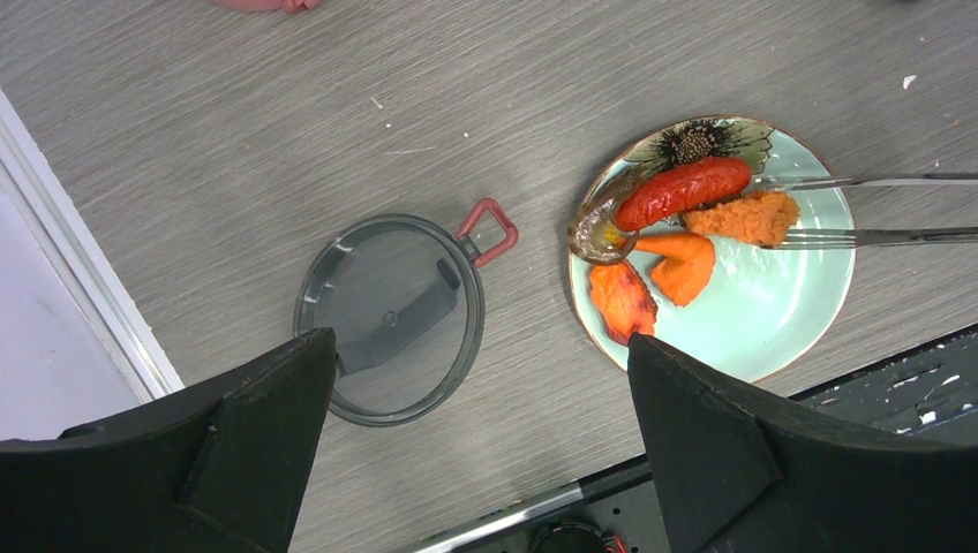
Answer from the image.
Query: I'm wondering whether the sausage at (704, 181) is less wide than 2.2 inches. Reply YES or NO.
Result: YES
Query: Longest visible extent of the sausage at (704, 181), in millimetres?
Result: 89 millimetres
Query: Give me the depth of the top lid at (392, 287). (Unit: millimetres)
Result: 379 millimetres
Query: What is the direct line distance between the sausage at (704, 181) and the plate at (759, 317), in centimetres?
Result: 12.1 centimetres
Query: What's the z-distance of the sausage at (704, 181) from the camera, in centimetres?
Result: 32.3 centimetres
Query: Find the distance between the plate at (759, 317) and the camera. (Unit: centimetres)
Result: 37.0 centimetres
